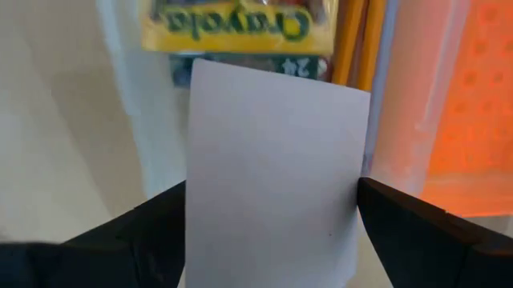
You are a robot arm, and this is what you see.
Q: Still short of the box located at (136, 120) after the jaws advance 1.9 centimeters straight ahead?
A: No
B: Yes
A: B
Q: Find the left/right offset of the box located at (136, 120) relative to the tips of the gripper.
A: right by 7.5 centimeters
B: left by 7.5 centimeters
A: B
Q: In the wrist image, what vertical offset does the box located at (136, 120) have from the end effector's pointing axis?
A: up by 1.8 centimeters
